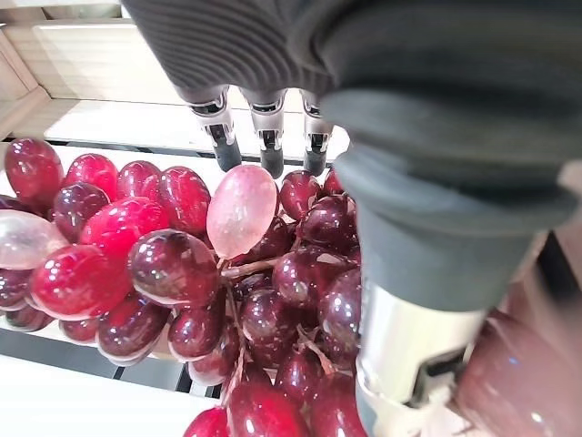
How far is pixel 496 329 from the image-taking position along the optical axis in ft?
0.23

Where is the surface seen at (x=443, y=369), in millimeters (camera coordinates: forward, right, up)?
(62, 32, -29)

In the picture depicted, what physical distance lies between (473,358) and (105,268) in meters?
0.11

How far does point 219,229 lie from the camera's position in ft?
0.36

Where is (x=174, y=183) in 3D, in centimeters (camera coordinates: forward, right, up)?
(12.0, -5.2, 2.2)

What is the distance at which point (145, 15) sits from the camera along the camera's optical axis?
2.42 inches

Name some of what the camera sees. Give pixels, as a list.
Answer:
- thin brown stem [260,268]

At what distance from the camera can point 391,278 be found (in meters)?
0.06

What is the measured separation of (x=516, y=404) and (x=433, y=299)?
0.03m

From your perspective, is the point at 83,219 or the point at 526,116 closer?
the point at 526,116

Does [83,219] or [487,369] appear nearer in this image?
[487,369]

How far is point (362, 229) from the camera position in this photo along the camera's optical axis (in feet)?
0.20

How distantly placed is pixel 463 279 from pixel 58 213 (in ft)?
0.48

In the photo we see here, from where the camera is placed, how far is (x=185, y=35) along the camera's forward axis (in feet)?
0.21

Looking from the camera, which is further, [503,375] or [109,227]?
[109,227]

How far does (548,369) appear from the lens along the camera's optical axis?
0.06 m

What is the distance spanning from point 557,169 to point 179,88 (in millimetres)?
104

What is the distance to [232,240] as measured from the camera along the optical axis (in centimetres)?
11.1
